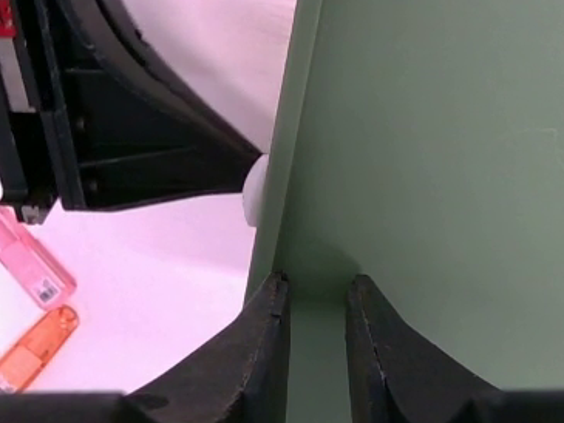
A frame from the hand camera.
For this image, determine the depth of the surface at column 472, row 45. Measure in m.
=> about 0.129 meters
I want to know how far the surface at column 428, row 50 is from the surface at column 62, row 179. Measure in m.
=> about 0.173 meters
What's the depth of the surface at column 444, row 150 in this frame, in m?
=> about 0.136 meters
